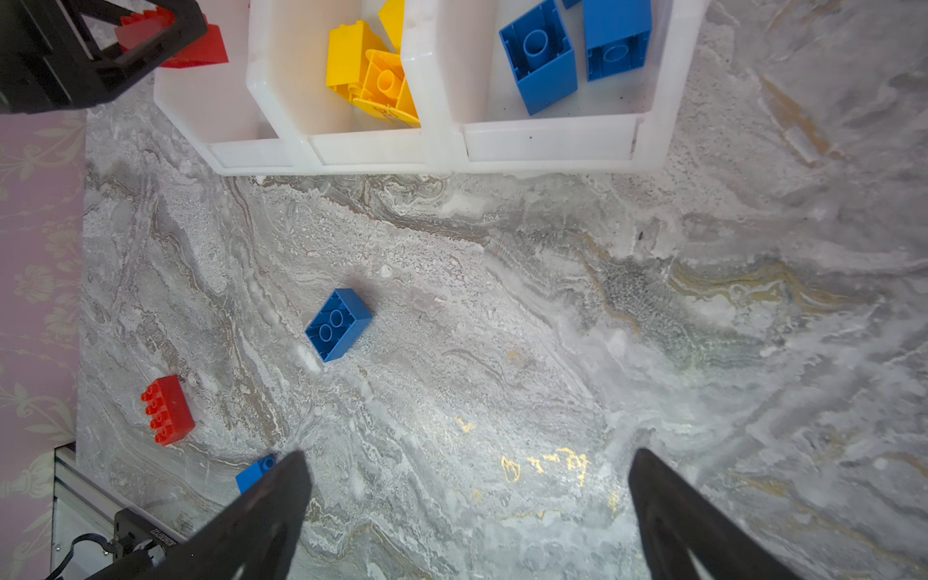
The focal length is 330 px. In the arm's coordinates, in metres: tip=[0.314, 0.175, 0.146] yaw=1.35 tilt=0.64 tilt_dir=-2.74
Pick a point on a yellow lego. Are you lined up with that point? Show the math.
Yellow lego: pixel (353, 39)
Going straight down, the gripper lands at: (543, 372)
Gap right in the image ≈ -0.124 m
Gap up in the image ≈ 0.219 m
Image right, in the arm's axes = (cos(yaw), sin(yaw)) = (cos(1.35), sin(1.35)) = (0.219, 0.976)
Image up, in the arm's axes = (-sin(yaw), cos(yaw)) = (-0.976, 0.219)
Move = gap right × image right + gap up × image up = -0.124 × (0.219, 0.976) + 0.219 × (-0.976, 0.219) = (-0.241, -0.073) m
New position = tip + move = (0.314, 0.175) + (-0.241, -0.073) = (0.073, 0.102) m
Distance to move = √((-0.241)² + (-0.073)²) = 0.252 m
Lined up (within 0.02 m)? 0.252 ≥ 0.02, so no
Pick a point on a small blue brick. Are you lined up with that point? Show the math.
Small blue brick: pixel (616, 22)
Going straight down, the gripper lands at: (543, 372)
Gap right in the image ≈ 0.046 m
Gap up in the image ≈ 0.178 m
Image right, in the arm's axes = (cos(yaw), sin(yaw)) = (cos(1.35), sin(1.35)) = (0.219, 0.976)
Image up, in the arm's axes = (-sin(yaw), cos(yaw)) = (-0.976, 0.219)
Move = gap right × image right + gap up × image up = 0.046 × (0.219, 0.976) + 0.178 × (-0.976, 0.219) = (-0.164, 0.084) m
New position = tip + move = (0.314, 0.175) + (-0.164, 0.084) = (0.150, 0.259) m
Distance to move = √((-0.164)² + 0.084²) = 0.184 m
Lined up (within 0.02 m)? 0.184 ≥ 0.02, so no
